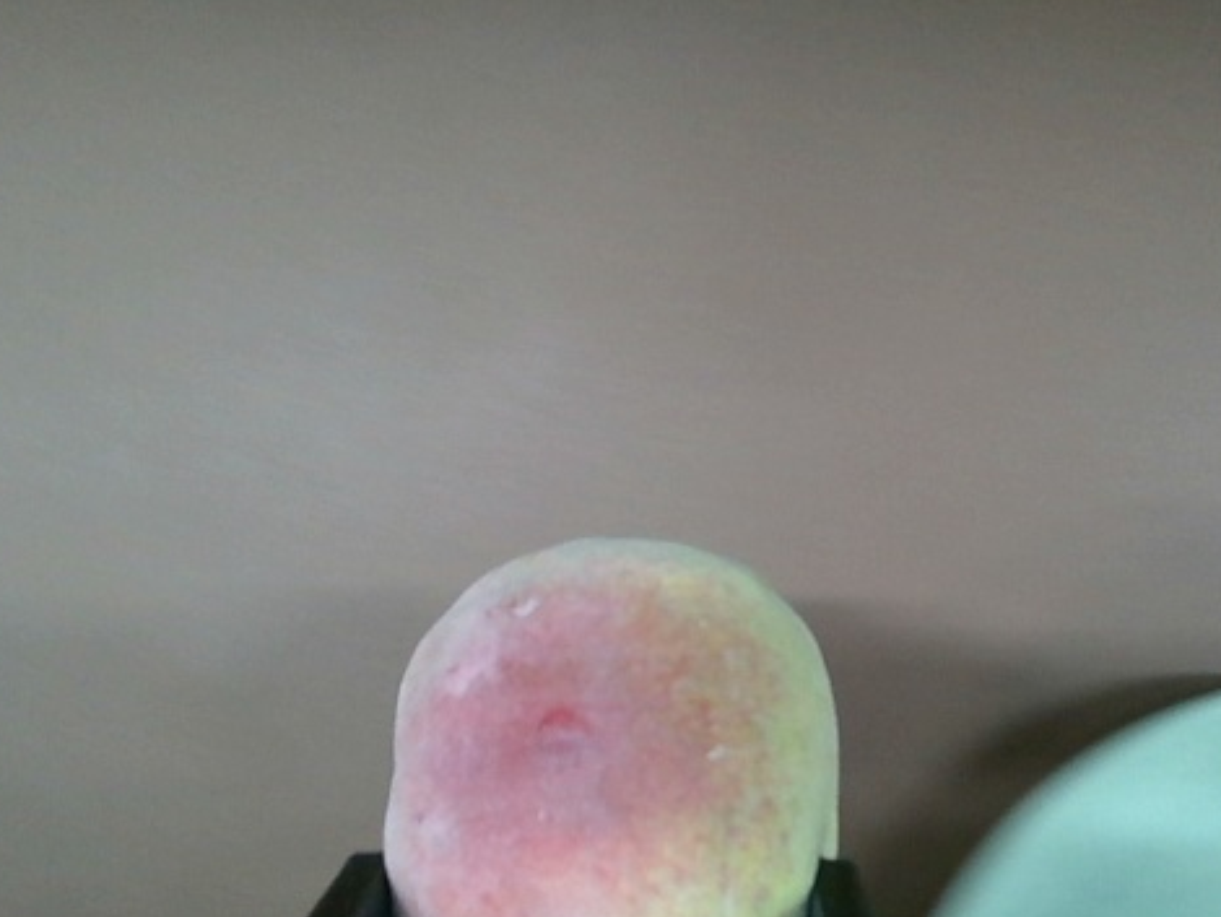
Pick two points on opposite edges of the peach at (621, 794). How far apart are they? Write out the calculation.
Actual size ≈ 6.3 cm
Edges: (390, 794), (835, 794)
Size in the image = 835 - 390 = 445 px
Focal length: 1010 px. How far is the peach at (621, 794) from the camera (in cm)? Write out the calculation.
Distance = focal length × actual size / size in the image = 1010 × 6.3 / 445 = 14.3 cm
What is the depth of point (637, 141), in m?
0.280
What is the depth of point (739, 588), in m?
0.150
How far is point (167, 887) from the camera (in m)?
0.284
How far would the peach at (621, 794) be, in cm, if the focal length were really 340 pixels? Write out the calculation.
Distance = focal length × actual size / size in the image = 340 × 6.3 / 445 = 4.8 cm
